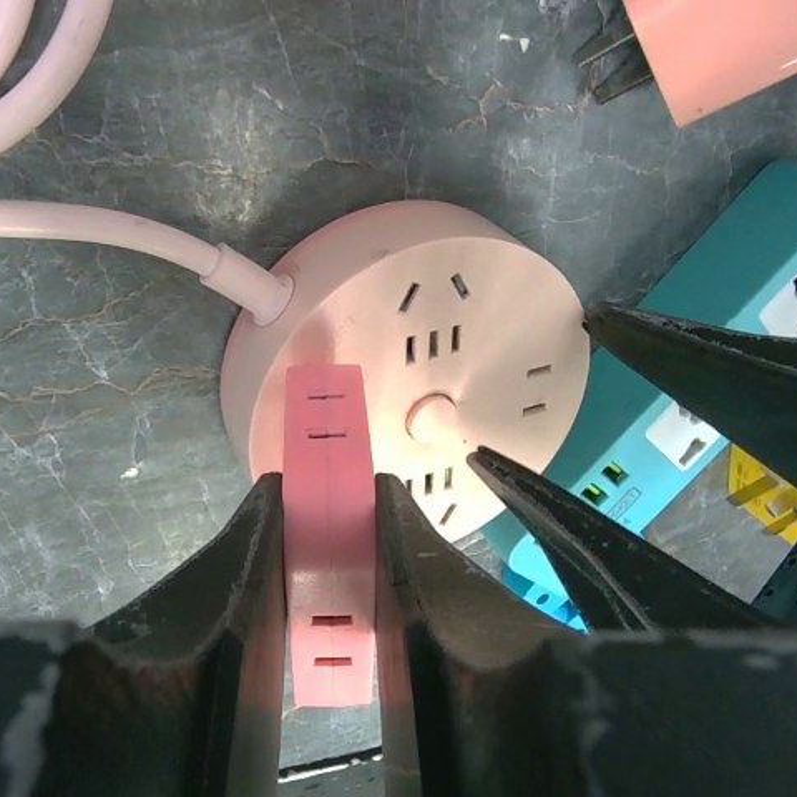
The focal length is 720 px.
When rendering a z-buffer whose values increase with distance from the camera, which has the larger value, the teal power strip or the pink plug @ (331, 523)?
the teal power strip
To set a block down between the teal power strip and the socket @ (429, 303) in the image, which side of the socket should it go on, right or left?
right
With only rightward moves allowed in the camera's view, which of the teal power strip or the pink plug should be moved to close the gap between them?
the pink plug
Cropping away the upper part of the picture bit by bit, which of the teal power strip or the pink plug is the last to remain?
the pink plug
